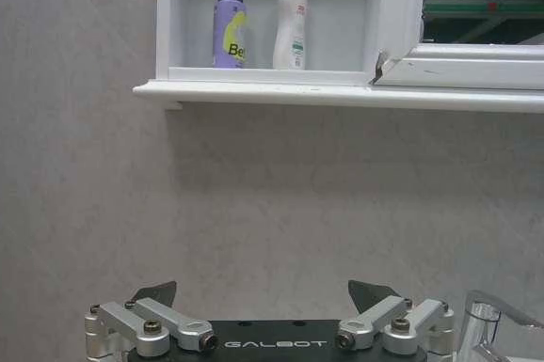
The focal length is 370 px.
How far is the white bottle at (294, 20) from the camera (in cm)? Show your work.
Real span ~ 3.4 cm
Edges: (278, 20), (304, 21)
Span in the image = sqrt((304 - 278)**2 + (21 - 20)**2) = 26 px
Distance = focal length * real span / span in the image = 370 * 3.4 / 26 = 48.4 cm
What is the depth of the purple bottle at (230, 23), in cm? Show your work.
Real span ~ 4.5 cm
Edges: (214, 23), (246, 23)
Span in the image = 246 - 214 = 32 px
Distance = focal length * real span / span in the image = 370 * 4.5 / 32 = 52.0 cm
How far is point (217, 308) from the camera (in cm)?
62.2
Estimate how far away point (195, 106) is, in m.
0.586
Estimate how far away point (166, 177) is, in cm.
60.3
